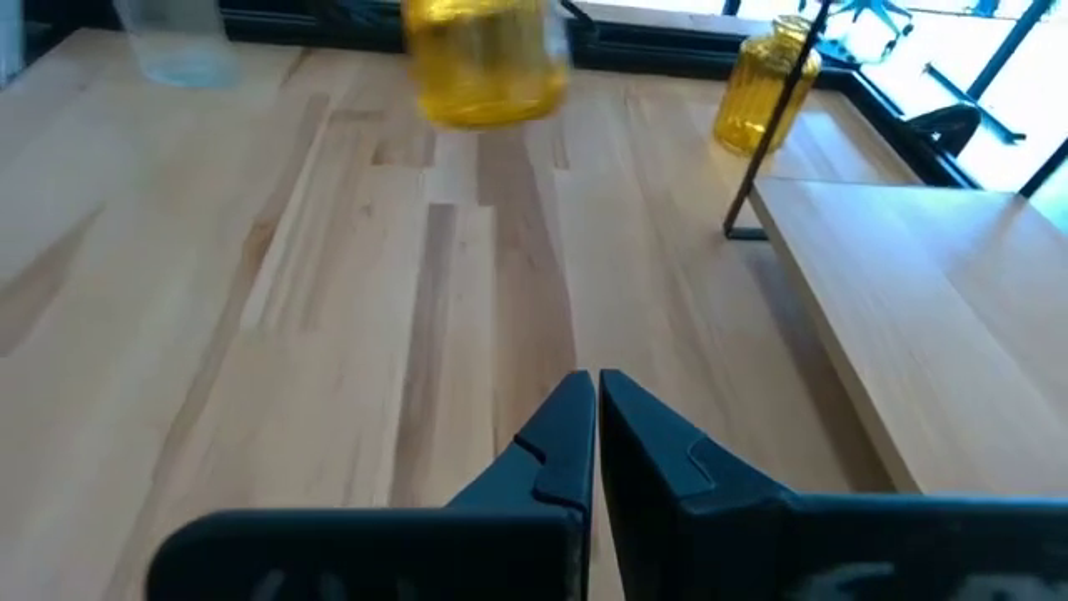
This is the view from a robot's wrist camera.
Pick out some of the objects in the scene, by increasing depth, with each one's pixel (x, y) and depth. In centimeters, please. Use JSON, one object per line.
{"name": "wooden shelf", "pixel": [940, 313], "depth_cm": 27.9}
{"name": "clear plastic cup", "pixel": [174, 42], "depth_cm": 40.1}
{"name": "yellow glass jar", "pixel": [755, 85], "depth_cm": 42.4}

